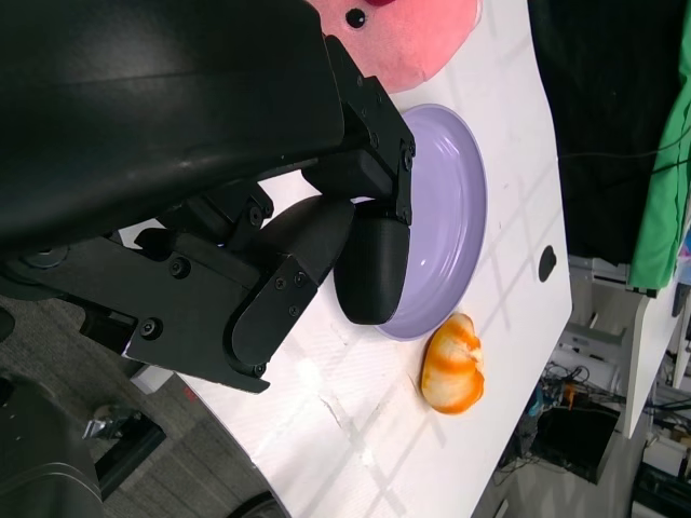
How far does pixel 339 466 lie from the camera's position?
15.45 inches

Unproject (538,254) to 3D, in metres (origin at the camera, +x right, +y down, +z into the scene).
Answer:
(0.289, -0.008, 0.660)

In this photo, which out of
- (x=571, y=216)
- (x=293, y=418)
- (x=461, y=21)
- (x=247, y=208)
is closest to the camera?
(x=247, y=208)

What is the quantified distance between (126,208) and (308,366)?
0.952ft

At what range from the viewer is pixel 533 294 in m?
0.677

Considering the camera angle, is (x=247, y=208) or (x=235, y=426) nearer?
(x=247, y=208)

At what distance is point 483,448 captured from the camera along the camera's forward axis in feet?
2.098

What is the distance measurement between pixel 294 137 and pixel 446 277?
0.395 m

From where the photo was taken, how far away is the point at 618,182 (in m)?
0.885

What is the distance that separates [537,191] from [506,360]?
0.256 metres

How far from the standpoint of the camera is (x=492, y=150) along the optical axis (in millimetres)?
494

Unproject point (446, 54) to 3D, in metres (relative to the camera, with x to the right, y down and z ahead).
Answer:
(0.059, -0.127, 0.264)

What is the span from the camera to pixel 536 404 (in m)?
1.447

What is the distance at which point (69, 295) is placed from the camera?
0.233 feet

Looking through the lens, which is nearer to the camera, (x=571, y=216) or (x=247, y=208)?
(x=247, y=208)

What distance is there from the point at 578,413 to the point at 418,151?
301.9 cm

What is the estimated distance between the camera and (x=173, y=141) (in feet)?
0.203

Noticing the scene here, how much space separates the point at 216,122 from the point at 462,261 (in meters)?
0.423

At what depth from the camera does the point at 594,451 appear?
8.603 ft

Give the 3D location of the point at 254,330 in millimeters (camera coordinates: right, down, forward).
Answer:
(-23, 17, 100)

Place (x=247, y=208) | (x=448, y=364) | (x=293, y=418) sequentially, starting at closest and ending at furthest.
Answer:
(x=247, y=208) → (x=293, y=418) → (x=448, y=364)

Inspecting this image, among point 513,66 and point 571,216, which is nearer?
point 513,66

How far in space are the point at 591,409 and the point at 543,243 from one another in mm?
2650
